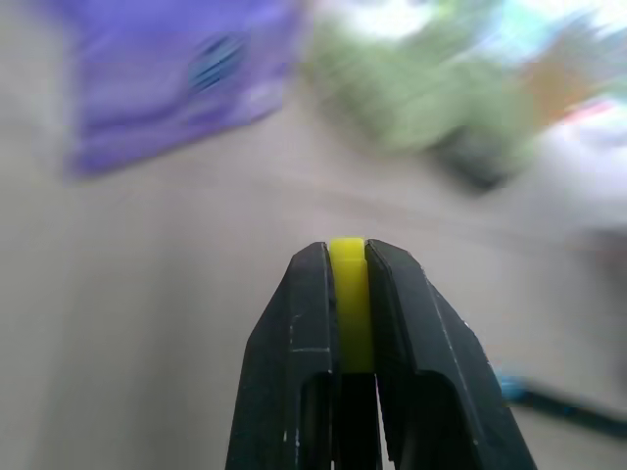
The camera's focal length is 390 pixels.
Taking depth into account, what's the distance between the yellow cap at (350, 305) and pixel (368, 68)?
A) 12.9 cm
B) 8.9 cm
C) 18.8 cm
C

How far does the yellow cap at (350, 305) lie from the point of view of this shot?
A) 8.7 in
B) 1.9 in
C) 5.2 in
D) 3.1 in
D

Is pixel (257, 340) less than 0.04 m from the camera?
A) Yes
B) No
B

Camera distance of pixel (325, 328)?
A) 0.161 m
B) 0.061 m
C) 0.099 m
B

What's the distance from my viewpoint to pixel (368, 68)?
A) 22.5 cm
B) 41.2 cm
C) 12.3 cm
A

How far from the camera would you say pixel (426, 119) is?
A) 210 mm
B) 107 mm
A

